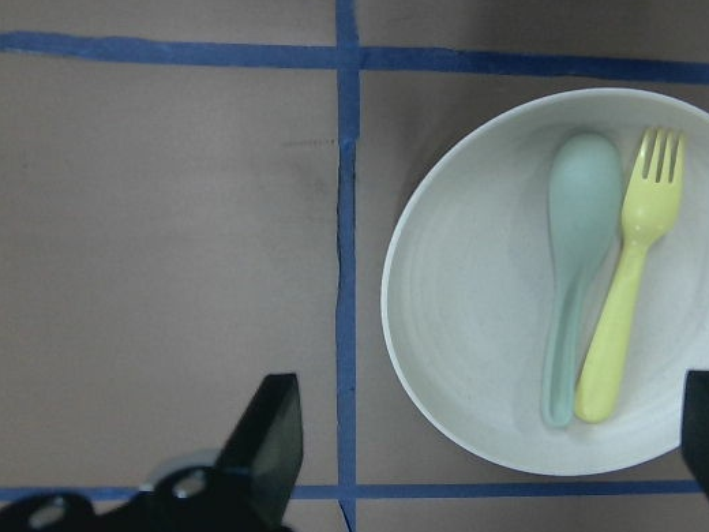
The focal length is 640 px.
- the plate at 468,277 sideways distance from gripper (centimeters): left 0.3
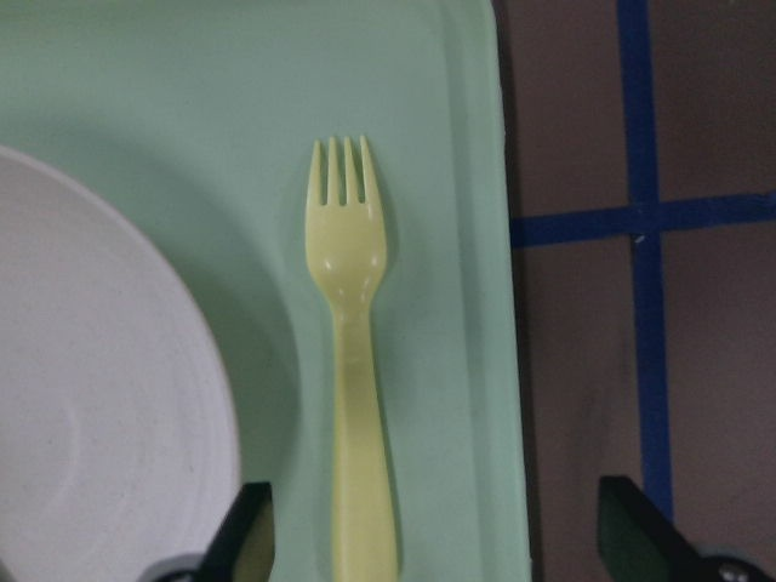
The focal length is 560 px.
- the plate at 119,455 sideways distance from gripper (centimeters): left 10.8
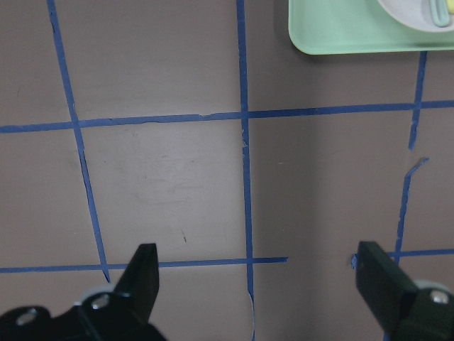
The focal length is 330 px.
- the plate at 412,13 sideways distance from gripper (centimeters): right 21.1
